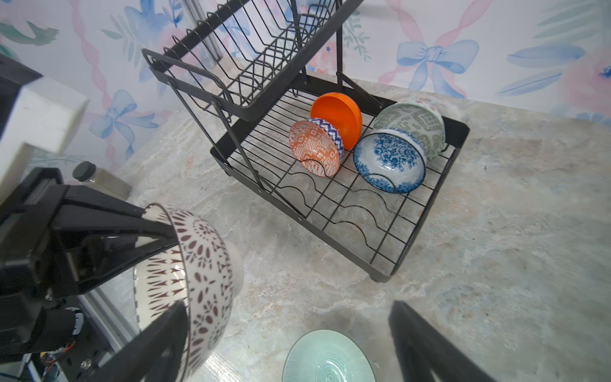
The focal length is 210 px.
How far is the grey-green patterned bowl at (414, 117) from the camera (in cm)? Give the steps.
True size ≈ 10.8 cm
Opposite edges: (386, 107), (445, 143)
Size in the image = √((445 − 386)² + (143 − 107)²) = 69 px
Distance = focal length × true size ÷ size in the image = 210 × 10.8 ÷ 69 = 32.9 cm
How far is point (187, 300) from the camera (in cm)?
11.2
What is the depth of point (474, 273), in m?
0.320
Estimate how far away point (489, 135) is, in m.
0.414
